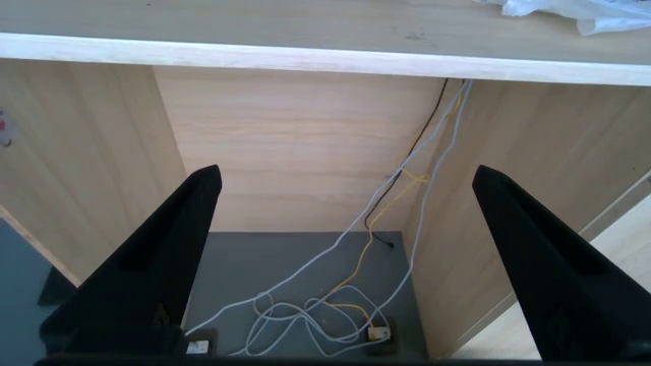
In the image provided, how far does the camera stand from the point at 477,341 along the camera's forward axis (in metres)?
0.805

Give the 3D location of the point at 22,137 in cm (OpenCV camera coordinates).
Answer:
(-36.1, -6.4, 41.1)

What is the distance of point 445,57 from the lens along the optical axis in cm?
24.2

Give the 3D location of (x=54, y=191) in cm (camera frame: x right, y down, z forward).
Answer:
(-36.6, 0.1, 46.3)

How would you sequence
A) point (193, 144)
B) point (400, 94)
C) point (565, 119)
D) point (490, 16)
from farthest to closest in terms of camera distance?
1. point (193, 144)
2. point (400, 94)
3. point (565, 119)
4. point (490, 16)

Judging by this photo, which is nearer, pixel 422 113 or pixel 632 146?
pixel 632 146

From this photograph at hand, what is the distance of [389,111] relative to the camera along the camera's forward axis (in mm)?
883

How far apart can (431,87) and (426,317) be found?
671 millimetres

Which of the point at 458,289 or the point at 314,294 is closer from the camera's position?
the point at 458,289

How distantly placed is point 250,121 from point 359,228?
1.875ft

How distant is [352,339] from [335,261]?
25.5cm

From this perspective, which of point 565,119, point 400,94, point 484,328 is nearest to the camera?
point 565,119

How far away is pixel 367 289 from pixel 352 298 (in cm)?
6.0

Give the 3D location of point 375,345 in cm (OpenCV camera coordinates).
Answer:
(15.1, 46.2, 102.8)

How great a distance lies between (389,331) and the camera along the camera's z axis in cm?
104.8

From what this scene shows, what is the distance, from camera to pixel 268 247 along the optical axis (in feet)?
3.930

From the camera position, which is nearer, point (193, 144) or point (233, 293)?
point (193, 144)

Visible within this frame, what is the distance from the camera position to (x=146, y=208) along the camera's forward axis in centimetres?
74.5

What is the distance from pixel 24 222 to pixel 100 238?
161 mm

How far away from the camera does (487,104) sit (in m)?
0.737

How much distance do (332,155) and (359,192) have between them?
18.6 cm

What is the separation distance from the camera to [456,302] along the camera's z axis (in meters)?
0.873

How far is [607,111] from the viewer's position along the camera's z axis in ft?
1.547
